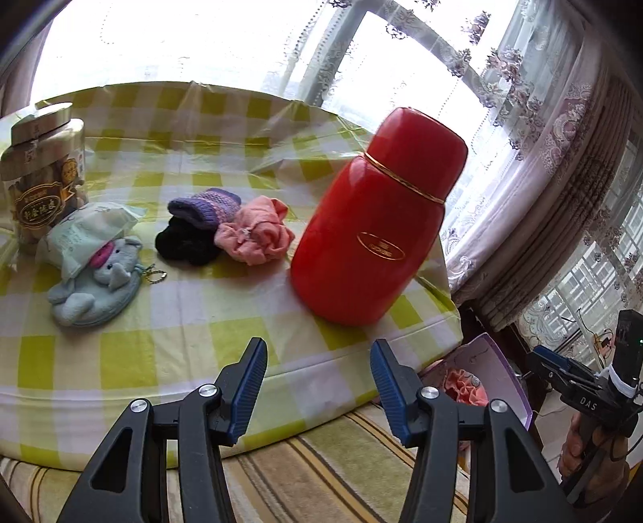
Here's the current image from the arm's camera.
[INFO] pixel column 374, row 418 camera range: 21 cm
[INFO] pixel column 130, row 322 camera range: 18 cm
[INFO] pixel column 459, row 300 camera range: 120 cm
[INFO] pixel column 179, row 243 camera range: 25 cm
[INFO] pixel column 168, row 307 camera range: 21 cm
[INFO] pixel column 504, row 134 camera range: 72 cm
